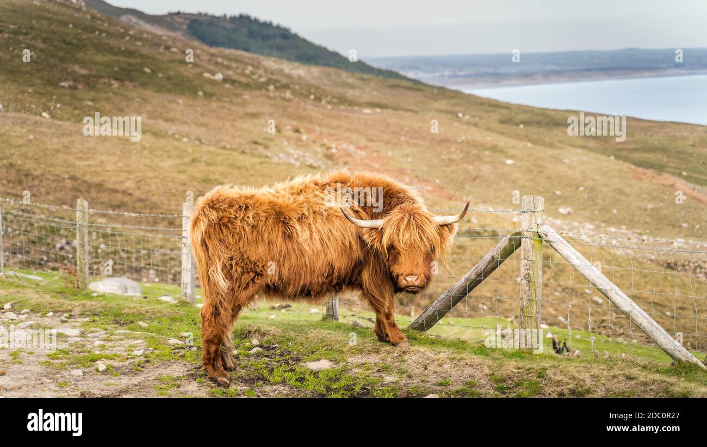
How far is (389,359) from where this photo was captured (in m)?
6.48

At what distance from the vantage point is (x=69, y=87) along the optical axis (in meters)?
31.2

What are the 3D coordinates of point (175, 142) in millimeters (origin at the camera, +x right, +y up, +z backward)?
(-8464, 3825, -27641)

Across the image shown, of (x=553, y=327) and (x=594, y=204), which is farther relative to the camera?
(x=594, y=204)

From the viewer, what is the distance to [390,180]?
22.9ft

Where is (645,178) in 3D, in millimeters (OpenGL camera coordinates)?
(14597, 2227, -29047)

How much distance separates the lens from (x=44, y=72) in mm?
32125

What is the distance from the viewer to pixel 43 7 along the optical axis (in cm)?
4244

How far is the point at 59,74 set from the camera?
32.5 meters

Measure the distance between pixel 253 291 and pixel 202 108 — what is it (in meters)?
31.1

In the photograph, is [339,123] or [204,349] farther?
[339,123]

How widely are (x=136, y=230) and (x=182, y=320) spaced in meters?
10.0

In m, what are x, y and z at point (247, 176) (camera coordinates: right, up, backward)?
(-4.44, 1.96, -24.39)

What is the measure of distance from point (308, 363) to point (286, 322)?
1892 millimetres

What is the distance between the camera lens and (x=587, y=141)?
40344mm

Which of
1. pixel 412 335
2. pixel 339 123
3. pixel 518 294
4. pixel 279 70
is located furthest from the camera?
pixel 279 70

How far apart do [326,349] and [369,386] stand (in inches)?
50.8

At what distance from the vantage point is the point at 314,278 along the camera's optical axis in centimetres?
635

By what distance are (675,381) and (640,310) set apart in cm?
86

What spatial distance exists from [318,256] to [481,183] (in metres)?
24.4

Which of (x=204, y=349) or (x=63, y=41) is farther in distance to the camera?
(x=63, y=41)

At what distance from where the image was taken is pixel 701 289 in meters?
17.0

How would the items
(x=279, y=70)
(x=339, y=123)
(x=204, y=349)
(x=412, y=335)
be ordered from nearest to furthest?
(x=204, y=349) < (x=412, y=335) < (x=339, y=123) < (x=279, y=70)
